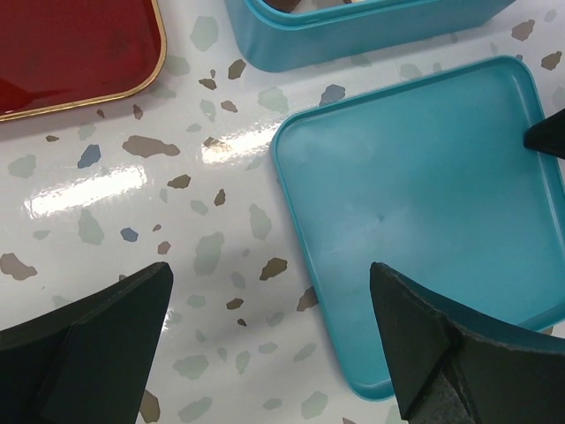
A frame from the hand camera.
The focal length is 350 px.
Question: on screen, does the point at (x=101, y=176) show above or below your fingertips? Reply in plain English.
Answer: In the frame, the point at (x=101, y=176) is above the fingertips.

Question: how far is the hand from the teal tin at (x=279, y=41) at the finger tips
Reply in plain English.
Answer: Straight-line range from the fingertips to the teal tin at (x=279, y=41): 11.4 cm.

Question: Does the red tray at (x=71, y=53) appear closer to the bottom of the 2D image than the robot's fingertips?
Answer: No.

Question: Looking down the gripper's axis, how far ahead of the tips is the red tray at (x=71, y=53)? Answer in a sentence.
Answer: The gripper's remaining advance to be level with the red tray is 11.3 cm.

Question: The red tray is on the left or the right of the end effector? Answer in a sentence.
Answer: From the hand's current position, the red tray is to the left.

